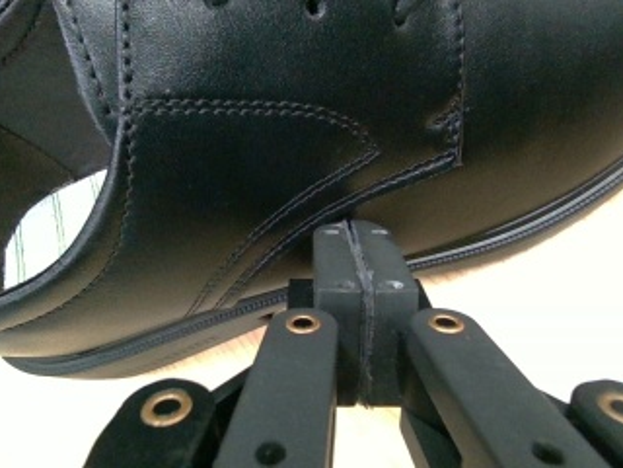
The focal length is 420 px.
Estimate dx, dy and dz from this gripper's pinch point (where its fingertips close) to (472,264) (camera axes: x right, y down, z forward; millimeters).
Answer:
(37, 2, 11)

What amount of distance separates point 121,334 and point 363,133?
84 mm

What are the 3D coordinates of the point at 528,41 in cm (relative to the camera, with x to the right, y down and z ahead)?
(4.2, -3.7, 8.1)

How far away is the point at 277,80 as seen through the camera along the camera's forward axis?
76 millimetres

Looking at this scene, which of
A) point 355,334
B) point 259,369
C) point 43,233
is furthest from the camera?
point 43,233

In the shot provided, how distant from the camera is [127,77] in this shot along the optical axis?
0.072 meters

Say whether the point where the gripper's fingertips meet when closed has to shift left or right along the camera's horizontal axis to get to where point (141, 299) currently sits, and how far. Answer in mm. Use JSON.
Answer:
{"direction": "left", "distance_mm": 48}

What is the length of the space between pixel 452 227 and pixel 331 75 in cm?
5.6

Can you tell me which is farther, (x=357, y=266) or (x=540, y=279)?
(x=540, y=279)

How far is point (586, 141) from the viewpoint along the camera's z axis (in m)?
0.099

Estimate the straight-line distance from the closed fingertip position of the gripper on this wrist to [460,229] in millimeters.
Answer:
32

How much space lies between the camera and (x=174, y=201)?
8.3 cm

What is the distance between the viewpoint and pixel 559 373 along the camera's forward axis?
122mm

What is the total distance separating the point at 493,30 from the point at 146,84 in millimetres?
64

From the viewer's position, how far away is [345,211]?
0.321 ft

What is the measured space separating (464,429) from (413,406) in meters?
0.022

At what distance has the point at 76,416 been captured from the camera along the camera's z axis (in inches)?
6.30

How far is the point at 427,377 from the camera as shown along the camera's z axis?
0.065 meters

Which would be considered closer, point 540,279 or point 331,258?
point 331,258

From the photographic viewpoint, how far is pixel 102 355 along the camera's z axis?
0.133 meters

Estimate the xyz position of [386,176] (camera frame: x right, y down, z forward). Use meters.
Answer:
(0.016, -0.013, 0.093)

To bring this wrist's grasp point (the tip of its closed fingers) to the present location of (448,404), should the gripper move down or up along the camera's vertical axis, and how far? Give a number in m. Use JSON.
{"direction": "down", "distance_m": 0.017}

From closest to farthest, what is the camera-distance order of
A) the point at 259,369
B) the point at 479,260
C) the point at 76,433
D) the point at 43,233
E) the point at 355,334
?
the point at 259,369, the point at 355,334, the point at 479,260, the point at 76,433, the point at 43,233

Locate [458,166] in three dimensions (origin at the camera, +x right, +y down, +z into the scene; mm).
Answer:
(33, -15, 94)

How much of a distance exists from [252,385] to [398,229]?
0.063 m

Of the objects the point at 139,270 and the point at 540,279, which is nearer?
the point at 139,270

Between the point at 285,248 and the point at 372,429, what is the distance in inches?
2.72
